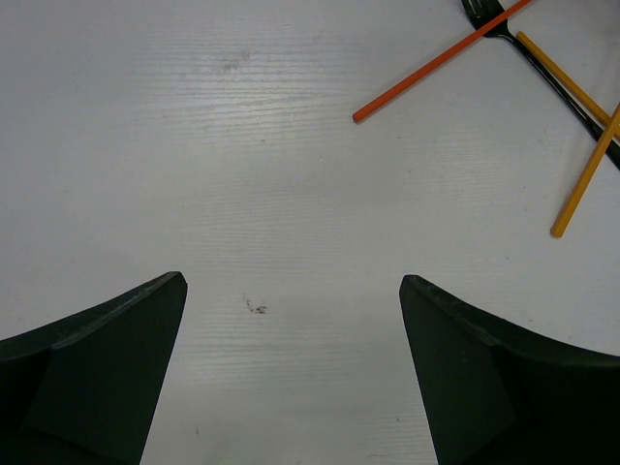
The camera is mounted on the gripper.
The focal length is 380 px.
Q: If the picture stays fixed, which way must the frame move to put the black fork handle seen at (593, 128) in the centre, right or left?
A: right
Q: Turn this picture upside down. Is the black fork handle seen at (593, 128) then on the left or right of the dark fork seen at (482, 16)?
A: left
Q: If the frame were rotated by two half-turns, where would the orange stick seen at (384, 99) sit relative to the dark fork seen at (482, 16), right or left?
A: left
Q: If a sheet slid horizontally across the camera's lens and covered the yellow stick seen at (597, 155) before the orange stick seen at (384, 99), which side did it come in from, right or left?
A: right
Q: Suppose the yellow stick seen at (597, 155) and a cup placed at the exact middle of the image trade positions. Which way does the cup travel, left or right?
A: right
